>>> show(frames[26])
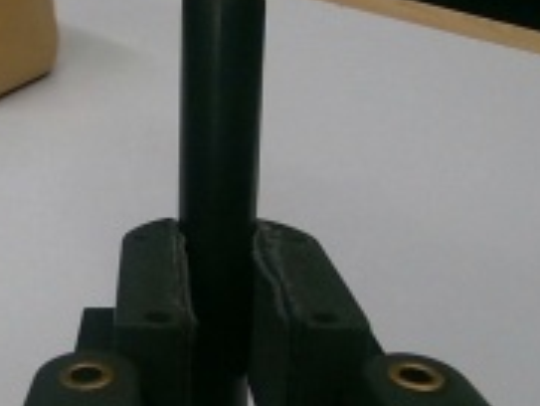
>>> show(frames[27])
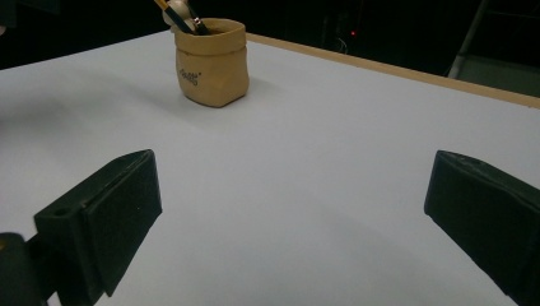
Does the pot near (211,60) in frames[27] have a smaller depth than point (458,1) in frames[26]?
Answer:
yes
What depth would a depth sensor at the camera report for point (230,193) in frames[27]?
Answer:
20.4 centimeters
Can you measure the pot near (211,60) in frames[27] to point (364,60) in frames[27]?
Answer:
31.2 centimeters
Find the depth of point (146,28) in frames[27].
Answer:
66.6 centimeters
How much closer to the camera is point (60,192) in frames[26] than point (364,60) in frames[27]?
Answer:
26.4 centimeters
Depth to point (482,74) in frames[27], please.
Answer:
133.9 centimeters
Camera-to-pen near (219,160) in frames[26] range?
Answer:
8.4 centimeters
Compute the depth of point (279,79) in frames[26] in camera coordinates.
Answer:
30.9 centimeters
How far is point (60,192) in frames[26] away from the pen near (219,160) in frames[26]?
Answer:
15.1 centimeters
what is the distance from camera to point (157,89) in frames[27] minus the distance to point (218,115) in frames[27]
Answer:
5.1 centimeters
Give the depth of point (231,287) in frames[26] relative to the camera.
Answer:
8.8 centimeters
